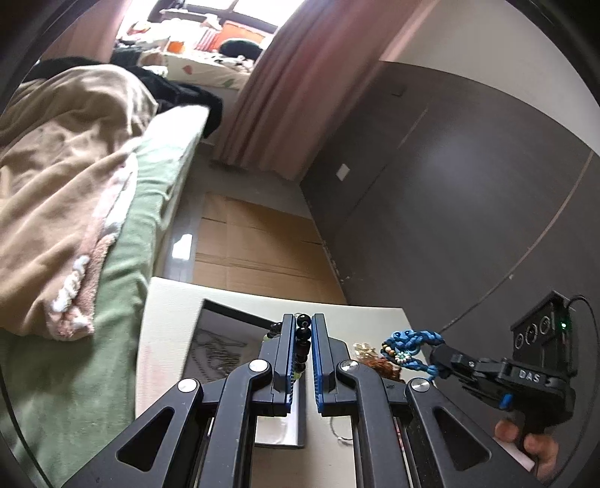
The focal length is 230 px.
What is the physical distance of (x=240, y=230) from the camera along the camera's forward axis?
42.08 inches

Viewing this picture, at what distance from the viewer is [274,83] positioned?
1056 millimetres

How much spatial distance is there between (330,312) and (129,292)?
279 mm

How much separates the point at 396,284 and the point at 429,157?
54.4 cm

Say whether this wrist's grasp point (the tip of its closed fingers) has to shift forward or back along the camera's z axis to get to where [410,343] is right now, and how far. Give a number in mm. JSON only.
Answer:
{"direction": "forward", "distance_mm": 53}

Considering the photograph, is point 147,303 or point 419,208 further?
point 419,208

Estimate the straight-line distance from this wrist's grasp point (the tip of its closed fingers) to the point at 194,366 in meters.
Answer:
0.138

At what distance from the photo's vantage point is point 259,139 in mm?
1324

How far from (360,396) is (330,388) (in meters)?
0.013

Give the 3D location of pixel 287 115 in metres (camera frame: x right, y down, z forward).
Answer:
(-0.089, -0.905, 1.234)

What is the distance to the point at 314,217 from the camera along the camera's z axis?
4.826 feet

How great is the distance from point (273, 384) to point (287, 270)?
966mm

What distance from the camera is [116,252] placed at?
0.731 feet

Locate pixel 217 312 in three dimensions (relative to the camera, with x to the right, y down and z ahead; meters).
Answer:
(-0.077, 0.047, 0.198)

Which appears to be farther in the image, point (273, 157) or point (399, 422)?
point (273, 157)

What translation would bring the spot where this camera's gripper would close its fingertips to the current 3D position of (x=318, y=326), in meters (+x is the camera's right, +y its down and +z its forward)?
(0.008, -0.003, -0.019)

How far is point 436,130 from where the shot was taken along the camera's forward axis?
0.739 meters

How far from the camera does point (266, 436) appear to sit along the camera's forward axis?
0.165 m

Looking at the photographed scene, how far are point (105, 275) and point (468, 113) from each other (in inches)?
45.24

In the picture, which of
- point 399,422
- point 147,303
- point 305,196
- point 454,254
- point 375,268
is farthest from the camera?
point 305,196

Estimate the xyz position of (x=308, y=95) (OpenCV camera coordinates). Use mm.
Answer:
(41, -1029, 1164)

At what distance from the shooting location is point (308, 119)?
1284 millimetres

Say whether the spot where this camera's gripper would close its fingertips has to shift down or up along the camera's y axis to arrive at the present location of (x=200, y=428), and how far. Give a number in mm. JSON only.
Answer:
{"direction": "down", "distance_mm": 20}

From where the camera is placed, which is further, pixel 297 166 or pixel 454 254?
pixel 297 166

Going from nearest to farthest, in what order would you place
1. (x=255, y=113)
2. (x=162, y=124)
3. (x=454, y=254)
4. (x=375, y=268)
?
1. (x=162, y=124)
2. (x=454, y=254)
3. (x=375, y=268)
4. (x=255, y=113)

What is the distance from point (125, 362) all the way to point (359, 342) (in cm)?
31.0

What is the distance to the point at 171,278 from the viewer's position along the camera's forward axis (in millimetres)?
715
